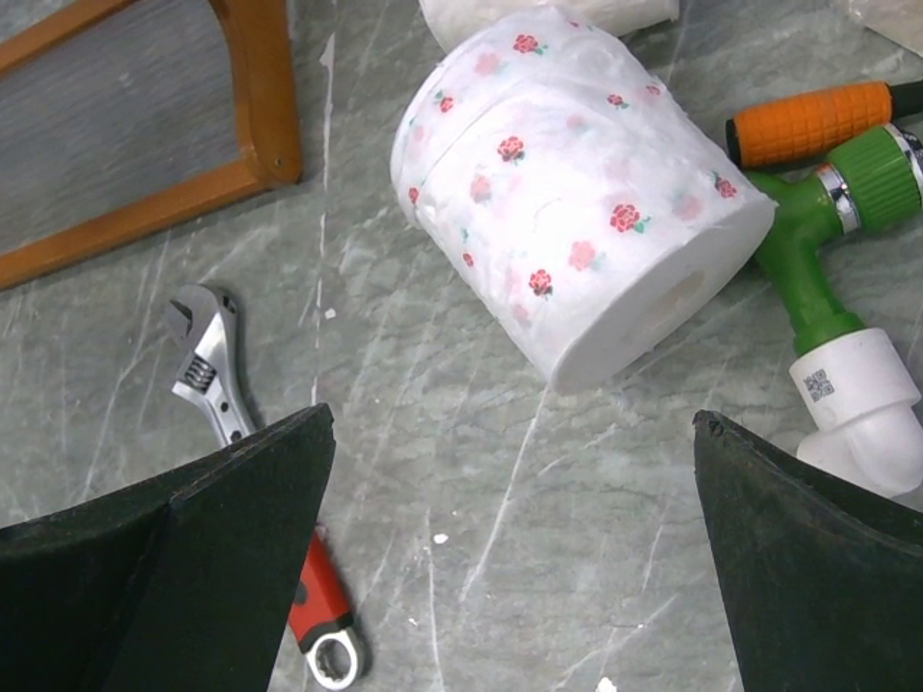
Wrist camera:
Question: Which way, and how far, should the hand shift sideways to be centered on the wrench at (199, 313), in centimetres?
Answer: 19.7 cm to the left

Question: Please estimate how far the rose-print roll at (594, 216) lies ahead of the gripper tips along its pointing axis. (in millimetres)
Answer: About 81 mm

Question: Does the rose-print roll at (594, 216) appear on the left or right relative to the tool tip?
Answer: Right

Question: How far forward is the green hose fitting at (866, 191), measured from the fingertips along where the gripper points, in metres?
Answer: About 0.118 m

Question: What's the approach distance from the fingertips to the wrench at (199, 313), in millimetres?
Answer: About 176 mm

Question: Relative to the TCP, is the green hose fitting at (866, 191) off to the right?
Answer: Yes

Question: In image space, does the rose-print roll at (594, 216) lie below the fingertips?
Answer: No

